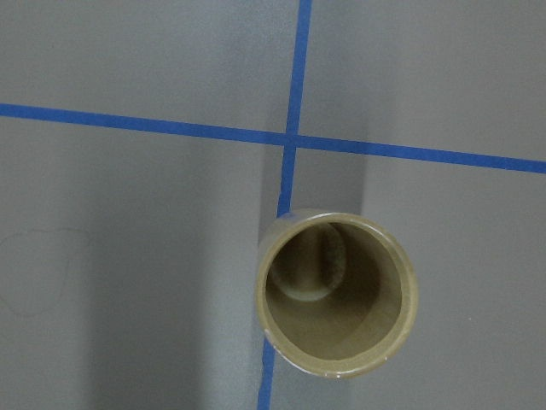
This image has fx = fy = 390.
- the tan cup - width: 0.081 metres
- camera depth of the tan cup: 0.302 metres
